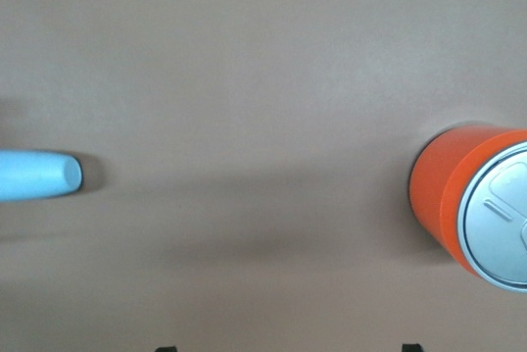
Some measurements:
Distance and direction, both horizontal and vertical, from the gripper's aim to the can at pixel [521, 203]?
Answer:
The offset is 22.5 cm right and 4.3 cm up.
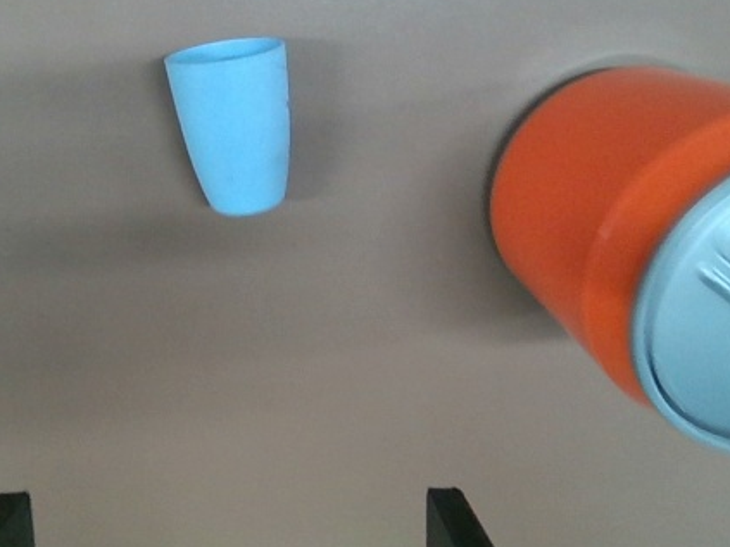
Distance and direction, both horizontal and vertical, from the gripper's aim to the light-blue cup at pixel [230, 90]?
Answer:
The offset is 1.4 cm left and 13.1 cm up.
